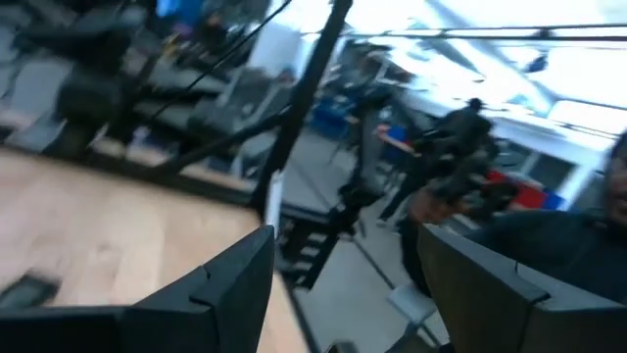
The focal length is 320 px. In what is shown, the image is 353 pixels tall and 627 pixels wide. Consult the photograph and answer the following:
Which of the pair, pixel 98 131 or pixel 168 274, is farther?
pixel 98 131

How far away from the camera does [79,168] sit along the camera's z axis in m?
0.572

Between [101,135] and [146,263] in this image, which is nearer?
[146,263]

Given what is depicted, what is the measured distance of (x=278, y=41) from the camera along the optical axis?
3.478 m

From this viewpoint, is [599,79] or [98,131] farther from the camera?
[599,79]

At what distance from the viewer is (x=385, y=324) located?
2.162 meters

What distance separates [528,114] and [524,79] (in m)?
0.485

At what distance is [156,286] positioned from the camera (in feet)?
1.300

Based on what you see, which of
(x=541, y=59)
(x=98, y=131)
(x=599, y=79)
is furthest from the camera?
(x=541, y=59)

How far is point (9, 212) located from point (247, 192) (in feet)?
1.419

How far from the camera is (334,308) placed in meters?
2.080

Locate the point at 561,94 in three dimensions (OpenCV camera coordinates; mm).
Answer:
(3368, -1167, 4297)

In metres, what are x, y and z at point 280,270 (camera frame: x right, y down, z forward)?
(-0.061, 0.156, 0.549)

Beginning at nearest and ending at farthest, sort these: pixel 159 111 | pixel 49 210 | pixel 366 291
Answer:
1. pixel 49 210
2. pixel 159 111
3. pixel 366 291

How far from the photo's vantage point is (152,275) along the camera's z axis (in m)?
0.411

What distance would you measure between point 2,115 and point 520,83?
5235 millimetres

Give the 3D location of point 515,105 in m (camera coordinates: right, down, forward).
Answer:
(2.838, -1.057, 4.466)

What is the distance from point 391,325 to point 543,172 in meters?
3.580

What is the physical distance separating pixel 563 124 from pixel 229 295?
544.8cm

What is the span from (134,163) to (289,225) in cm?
36.1

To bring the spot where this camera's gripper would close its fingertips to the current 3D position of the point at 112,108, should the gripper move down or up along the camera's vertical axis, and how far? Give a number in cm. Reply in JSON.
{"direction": "up", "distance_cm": 14.7}

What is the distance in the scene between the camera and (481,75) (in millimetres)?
4402

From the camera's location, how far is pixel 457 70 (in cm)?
443.3

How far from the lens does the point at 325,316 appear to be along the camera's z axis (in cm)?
195.9

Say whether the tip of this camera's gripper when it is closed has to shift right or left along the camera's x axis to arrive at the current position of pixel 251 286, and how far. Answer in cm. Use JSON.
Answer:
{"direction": "left", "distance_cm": 2.6}

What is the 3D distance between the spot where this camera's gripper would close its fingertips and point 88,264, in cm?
40.6

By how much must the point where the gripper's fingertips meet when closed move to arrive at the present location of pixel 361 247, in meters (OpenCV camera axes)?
(0.454, 0.680, 3.171)
